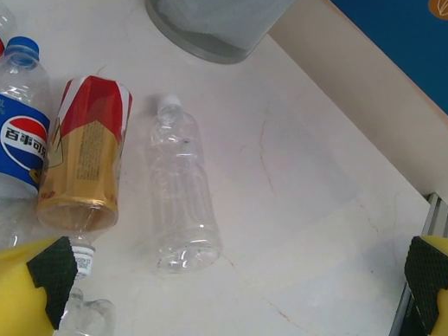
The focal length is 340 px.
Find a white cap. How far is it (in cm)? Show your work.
Position in the image: (82, 253)
Edge pixels: (83, 246), (86, 277)
Apparent size = √((86 − 83)² + (277 − 246)²) = 31 px
Actual size ≈ 2.4 cm
Distance from the camera = focal length × actual size ÷ apparent size = 340 × 2.4 ÷ 31 = 26.3 cm
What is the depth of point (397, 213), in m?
0.577
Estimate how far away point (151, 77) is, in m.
0.476
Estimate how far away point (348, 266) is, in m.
0.445
